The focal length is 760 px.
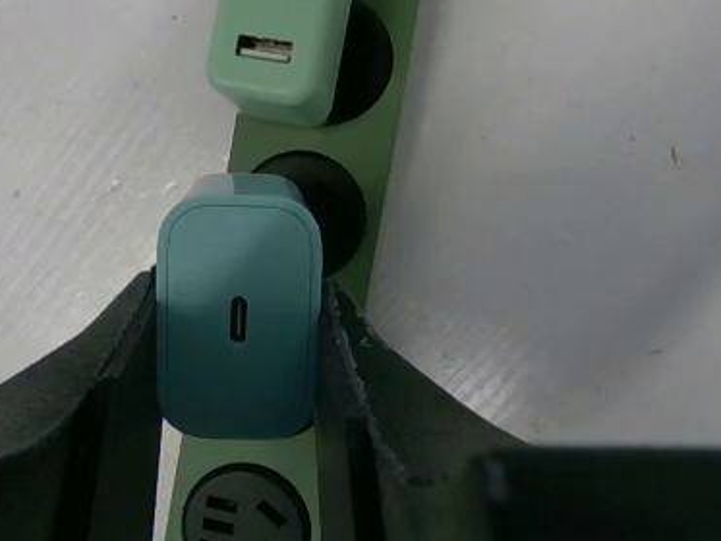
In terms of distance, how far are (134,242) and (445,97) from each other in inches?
4.33

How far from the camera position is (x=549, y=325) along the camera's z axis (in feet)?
0.789

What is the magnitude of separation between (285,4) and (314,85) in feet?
0.062

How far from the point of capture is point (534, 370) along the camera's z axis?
0.241 meters

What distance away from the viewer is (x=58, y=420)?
0.077m

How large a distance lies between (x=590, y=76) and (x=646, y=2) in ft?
0.091

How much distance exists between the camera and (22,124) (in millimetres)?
240

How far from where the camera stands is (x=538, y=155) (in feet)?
0.777

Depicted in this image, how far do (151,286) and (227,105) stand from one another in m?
0.119

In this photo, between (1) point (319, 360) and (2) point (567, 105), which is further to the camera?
(2) point (567, 105)

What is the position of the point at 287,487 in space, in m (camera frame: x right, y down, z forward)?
(-0.021, 0.060, 0.215)

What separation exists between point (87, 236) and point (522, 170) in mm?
141

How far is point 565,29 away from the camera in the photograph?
0.234 m

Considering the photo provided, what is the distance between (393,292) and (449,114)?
0.058m

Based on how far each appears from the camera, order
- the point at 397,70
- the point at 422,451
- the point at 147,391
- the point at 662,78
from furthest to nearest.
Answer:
the point at 662,78 > the point at 397,70 > the point at 147,391 > the point at 422,451

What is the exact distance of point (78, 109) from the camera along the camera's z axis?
0.784ft

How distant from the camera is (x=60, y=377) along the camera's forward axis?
0.300 feet

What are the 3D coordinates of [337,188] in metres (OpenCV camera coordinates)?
(-0.007, -0.023, 0.209)

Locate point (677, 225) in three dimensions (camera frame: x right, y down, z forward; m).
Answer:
(0.095, -0.014, 0.237)

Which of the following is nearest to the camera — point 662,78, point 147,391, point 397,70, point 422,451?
point 422,451

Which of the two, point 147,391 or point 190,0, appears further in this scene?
point 190,0

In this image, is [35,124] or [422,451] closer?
[422,451]

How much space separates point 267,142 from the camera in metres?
0.209
